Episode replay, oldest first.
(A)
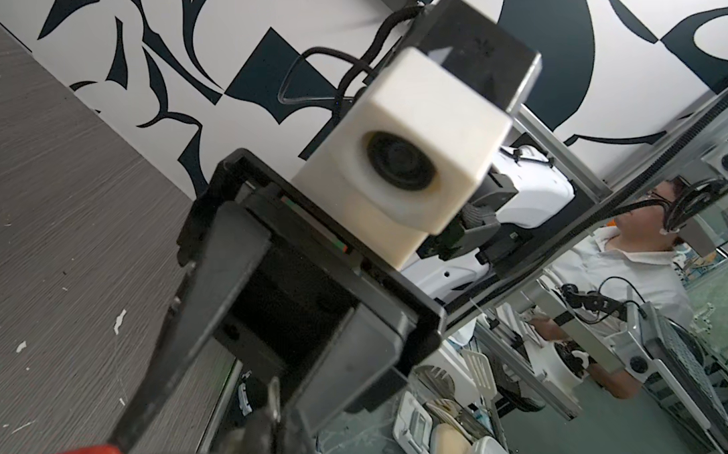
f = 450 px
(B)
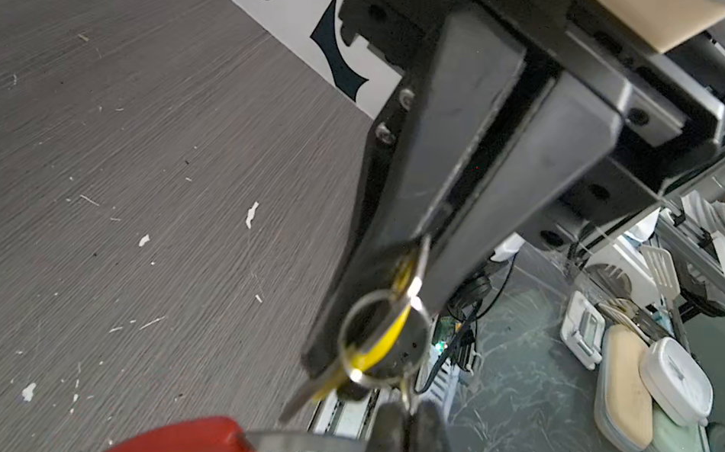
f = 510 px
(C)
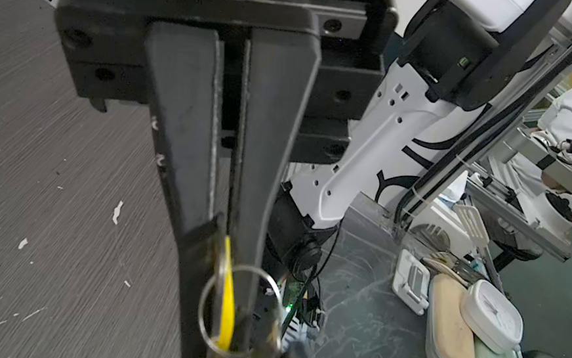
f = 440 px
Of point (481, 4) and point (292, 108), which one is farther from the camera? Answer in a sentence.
Ranking point (292, 108) and point (481, 4) by depth, the farther comes out as point (481, 4).
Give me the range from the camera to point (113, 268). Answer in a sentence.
In camera coordinates, point (113, 268) has a depth of 508 mm.
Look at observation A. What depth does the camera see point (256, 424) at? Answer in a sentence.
Along the camera's viewing axis, point (256, 424) is 90 mm out.
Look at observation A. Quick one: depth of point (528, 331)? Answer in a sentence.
Relative to the camera, point (528, 331) sits at a depth of 1483 mm.
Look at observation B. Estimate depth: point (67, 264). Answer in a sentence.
From where the picture was taken, point (67, 264) is about 442 mm away.
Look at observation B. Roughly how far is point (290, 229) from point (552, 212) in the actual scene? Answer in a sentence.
The direct distance between point (290, 229) and point (552, 212) works out to 449 mm.
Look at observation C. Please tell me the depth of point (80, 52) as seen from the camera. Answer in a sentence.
Point (80, 52) is at a depth of 118 mm.
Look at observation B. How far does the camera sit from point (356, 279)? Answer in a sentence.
In camera coordinates, point (356, 279) has a depth of 102 mm.
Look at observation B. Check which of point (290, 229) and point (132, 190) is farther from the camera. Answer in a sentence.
As for point (290, 229) and point (132, 190), the farther away is point (290, 229).
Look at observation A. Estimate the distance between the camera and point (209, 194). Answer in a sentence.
From the look of it, point (209, 194) is 178 mm from the camera.
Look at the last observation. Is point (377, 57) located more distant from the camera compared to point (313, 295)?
No.
